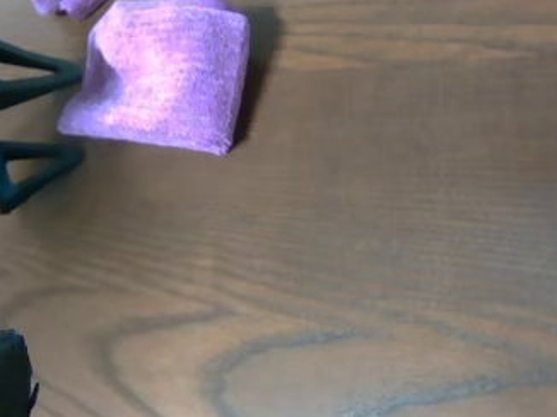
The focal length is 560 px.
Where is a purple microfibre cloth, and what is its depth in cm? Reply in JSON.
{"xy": [158, 98], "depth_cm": 39.2}
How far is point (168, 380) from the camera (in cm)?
34.5
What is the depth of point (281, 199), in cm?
36.6
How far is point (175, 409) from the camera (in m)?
0.34
